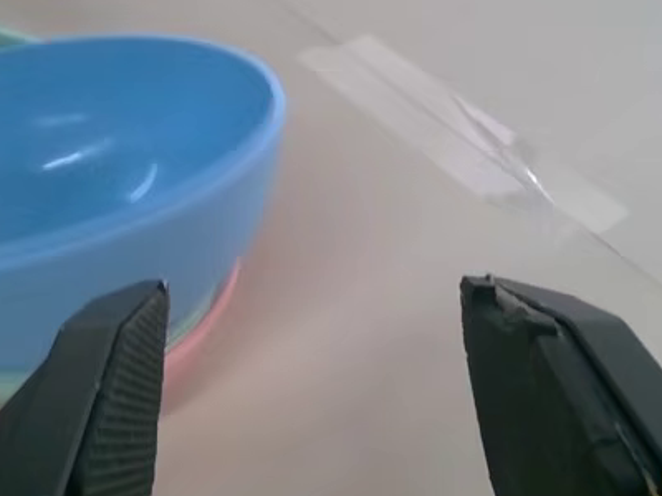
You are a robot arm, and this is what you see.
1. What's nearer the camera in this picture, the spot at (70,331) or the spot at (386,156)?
spot at (70,331)
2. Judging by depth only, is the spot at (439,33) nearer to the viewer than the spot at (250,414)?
nope
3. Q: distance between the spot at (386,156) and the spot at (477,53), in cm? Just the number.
12.9
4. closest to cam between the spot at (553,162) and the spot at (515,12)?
spot at (553,162)
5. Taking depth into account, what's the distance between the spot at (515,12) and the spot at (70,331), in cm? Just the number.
45.6
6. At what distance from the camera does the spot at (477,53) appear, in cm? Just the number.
41.5
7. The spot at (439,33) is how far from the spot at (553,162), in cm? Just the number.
12.1
